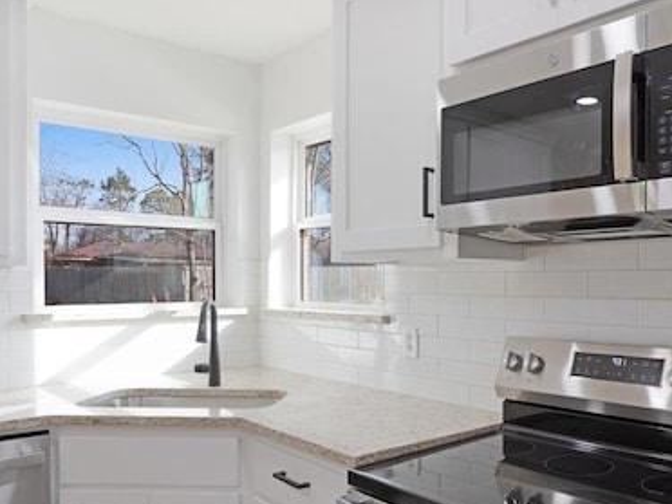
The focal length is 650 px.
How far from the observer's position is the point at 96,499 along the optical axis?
6.61 ft

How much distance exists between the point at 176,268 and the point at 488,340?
5.46 ft

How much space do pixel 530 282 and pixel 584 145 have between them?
630 millimetres

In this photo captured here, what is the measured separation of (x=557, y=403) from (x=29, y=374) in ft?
6.51

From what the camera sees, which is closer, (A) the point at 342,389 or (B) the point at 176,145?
(A) the point at 342,389

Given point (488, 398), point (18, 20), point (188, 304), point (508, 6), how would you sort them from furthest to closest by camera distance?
point (188, 304), point (18, 20), point (488, 398), point (508, 6)

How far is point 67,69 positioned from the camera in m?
2.76

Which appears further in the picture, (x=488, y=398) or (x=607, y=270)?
(x=488, y=398)

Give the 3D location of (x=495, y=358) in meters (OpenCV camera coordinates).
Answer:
(0.49, 0.33, 1.92)

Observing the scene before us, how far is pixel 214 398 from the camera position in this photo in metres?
2.57

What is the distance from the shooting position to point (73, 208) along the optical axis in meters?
2.85

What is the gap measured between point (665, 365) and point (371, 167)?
39.6 inches

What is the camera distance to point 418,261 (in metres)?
1.86

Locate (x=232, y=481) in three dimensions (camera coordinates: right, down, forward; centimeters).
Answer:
(-30, 69, 194)

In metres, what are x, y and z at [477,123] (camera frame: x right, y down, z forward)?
(0.34, -0.31, 1.54)

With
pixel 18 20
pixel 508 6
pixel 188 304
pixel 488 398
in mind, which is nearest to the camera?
pixel 508 6

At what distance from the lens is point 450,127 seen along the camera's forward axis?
63.3 inches

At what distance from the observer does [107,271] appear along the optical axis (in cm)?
292

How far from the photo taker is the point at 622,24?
1.26m

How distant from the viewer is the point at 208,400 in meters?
2.57

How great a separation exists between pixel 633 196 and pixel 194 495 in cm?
152

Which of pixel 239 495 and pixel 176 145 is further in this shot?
pixel 176 145

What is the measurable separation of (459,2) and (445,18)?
0.23ft
